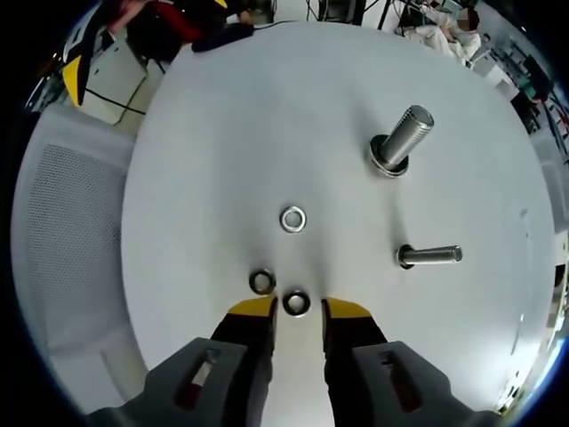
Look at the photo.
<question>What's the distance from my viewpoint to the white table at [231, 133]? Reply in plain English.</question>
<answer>It's roughly 15.4 centimetres from the lens.</answer>
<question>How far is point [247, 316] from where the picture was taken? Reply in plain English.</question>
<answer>It's about 7.8 centimetres away.</answer>
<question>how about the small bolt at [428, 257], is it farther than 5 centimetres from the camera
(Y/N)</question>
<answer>Y</answer>
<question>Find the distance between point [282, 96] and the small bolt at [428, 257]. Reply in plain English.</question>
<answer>The distance is about 18.9 centimetres.</answer>
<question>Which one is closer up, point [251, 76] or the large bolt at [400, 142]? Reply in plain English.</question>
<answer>The large bolt at [400, 142] is nearer the lens.</answer>
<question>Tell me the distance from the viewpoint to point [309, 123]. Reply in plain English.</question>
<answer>Somewhere near 15.5 centimetres.</answer>
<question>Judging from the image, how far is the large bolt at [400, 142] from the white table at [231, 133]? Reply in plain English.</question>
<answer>Roughly 13.9 centimetres.</answer>
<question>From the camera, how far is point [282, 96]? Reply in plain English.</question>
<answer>The depth is 16.3 centimetres.</answer>
